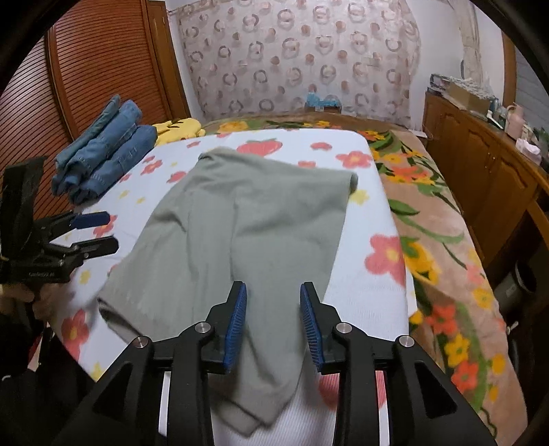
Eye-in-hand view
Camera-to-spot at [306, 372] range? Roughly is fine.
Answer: Approximately 0.11 m
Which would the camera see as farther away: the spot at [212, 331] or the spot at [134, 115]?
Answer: The spot at [134, 115]
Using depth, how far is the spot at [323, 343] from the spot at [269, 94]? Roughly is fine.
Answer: Approximately 2.23 m
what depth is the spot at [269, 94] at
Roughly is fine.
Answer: Approximately 1.79 m
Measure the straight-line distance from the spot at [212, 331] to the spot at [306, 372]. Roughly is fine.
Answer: Approximately 0.07 m
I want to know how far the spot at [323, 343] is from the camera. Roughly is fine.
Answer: Approximately 0.07 m
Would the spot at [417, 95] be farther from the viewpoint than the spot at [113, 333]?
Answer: Yes
